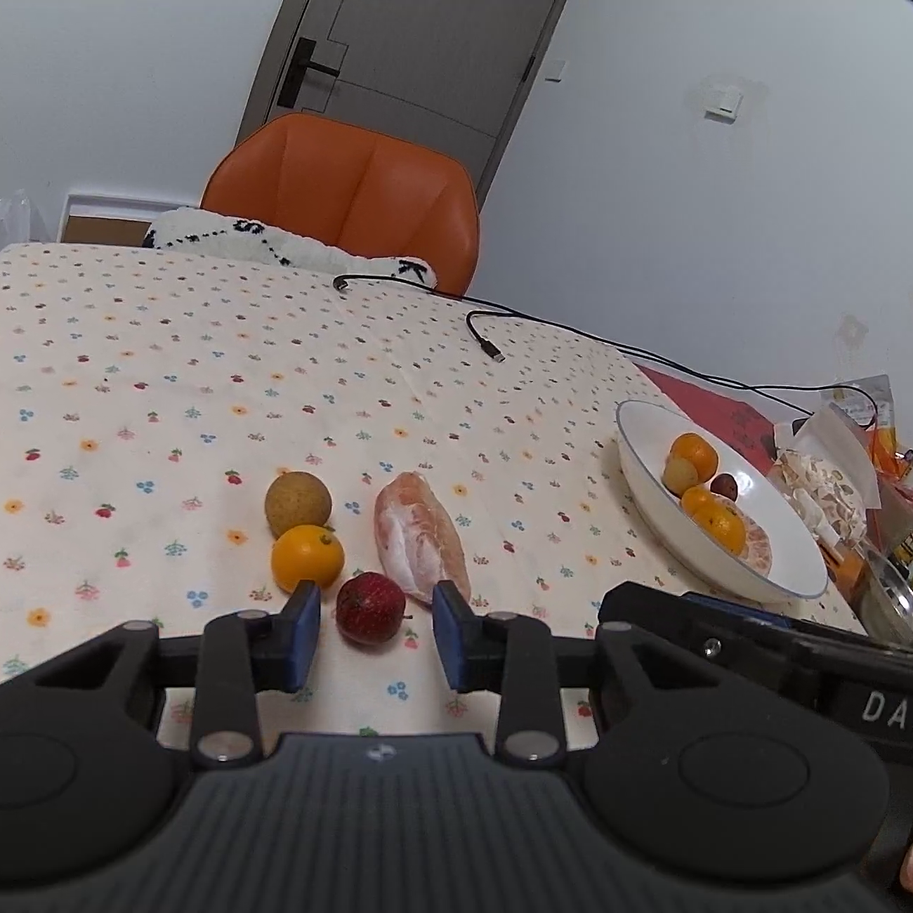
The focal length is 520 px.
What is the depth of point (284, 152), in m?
0.777
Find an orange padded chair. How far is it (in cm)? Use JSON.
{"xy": [341, 190], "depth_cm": 83.3}
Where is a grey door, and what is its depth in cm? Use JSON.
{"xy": [405, 62], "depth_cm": 128.2}
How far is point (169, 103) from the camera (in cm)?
116.5
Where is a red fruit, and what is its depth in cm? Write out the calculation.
Pixel: (371, 609)
Opposite edges: (335, 601), (403, 618)
Apparent span = sqrt((403 - 335)**2 + (618 - 601)**2) = 70 px
Actual span ~ 2.3 cm
Distance from the camera = focal length * actual span / apparent span = 520 * 2.3 / 70 = 17.1 cm
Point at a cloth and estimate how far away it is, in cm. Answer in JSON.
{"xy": [32, 393], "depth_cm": 21.1}
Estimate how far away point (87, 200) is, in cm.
124.5
